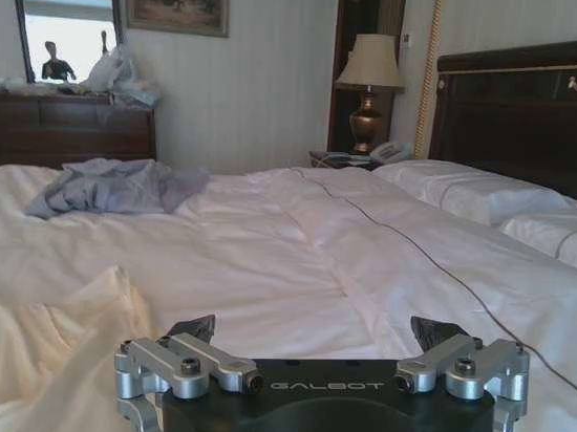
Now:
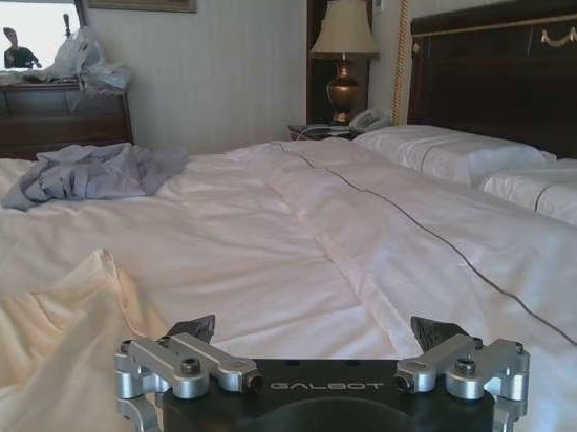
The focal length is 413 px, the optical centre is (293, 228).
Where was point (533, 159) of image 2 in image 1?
[556, 204]
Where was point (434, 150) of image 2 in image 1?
[455, 187]
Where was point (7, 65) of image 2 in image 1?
[44, 76]
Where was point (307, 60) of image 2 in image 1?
[332, 89]
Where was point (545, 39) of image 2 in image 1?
[572, 85]
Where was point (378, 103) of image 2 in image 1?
[400, 136]
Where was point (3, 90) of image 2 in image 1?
[38, 100]
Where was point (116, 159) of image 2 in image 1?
[139, 175]
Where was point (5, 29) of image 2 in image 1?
[47, 43]
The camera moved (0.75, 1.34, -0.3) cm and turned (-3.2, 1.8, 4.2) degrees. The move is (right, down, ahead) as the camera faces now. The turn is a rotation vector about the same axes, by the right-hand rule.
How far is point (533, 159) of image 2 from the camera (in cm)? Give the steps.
In image 1: (556, 204)
Lens distortion: small
With the camera's turn undone = (556, 204) rotated by (3.2, -1.8, -4.2) degrees = (536, 163)
Shift in y = 163 − 159 = 4 px, too small to triangulate
Depth by eye ≈ 148.0 cm
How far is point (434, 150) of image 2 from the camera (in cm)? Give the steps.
In image 1: (455, 187)
Lens distortion: small
With the camera's turn undone = (455, 187) rotated by (3.2, -1.8, -4.2) degrees = (437, 153)
Shift in x = 437 − 434 = 3 px, too small to triangulate
Depth by eye ≈ 156.9 cm
